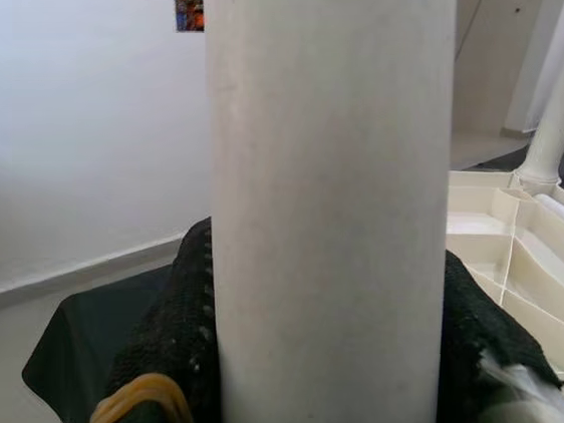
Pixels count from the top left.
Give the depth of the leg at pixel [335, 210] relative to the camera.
Somewhere near 53 mm.
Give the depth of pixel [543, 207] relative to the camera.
Somewhere near 478 mm.
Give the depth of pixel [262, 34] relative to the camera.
Somewhere near 53 mm.
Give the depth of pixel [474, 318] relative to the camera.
Somewhere near 63 mm.
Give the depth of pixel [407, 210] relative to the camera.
Somewhere near 55 mm.
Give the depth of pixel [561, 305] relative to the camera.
Somewhere near 343 mm.
